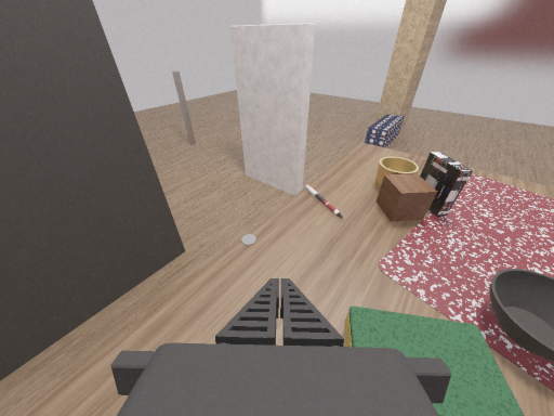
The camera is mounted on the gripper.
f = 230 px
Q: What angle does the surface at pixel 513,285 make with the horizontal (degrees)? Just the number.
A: 60
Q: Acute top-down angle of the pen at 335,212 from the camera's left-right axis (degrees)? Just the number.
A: 63
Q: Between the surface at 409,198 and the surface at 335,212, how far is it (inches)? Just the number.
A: 3.8
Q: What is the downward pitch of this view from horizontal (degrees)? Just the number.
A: 37
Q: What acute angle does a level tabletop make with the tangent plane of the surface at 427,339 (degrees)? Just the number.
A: 0
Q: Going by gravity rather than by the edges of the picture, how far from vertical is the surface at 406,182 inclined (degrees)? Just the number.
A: 90
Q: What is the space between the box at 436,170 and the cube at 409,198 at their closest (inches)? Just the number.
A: 0.8
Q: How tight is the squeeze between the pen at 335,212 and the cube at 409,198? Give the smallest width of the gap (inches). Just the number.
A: 2.6
